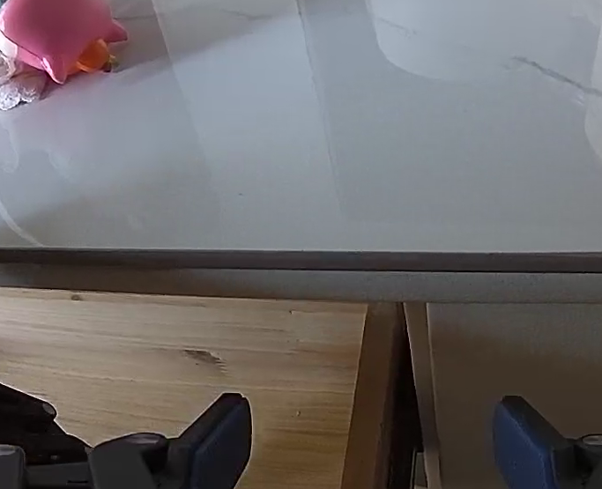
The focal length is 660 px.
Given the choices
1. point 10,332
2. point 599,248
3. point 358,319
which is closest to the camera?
point 599,248

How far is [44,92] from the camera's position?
9.78 inches

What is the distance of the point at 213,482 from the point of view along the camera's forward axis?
9.9 centimetres

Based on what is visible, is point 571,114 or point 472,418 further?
point 472,418

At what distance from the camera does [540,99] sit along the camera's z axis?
0.187 metres

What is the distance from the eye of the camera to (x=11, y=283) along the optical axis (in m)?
0.196

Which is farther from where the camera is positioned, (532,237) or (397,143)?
(397,143)

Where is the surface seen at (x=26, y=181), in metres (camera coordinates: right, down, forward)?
(-0.094, -0.022, 0.211)

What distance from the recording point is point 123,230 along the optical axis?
18.3 cm

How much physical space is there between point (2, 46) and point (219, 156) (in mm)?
108

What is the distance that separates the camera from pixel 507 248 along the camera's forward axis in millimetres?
153

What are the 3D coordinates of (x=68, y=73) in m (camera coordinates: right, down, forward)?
(-0.091, -0.066, 0.238)

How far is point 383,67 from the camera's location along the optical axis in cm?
21.2

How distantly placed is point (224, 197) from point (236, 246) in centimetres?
1.9

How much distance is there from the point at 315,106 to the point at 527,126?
0.215 ft

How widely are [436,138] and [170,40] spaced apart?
0.126 m

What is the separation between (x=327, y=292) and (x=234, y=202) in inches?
1.43

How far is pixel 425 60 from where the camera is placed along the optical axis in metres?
0.211

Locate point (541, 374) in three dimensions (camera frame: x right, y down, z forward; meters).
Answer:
(0.073, 0.040, 0.190)

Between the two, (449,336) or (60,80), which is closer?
(449,336)

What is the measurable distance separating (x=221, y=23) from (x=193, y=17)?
0.018 metres

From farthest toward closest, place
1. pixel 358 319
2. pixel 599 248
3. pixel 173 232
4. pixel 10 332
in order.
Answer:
pixel 10 332 > pixel 358 319 > pixel 173 232 > pixel 599 248

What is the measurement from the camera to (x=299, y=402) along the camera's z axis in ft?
1.026
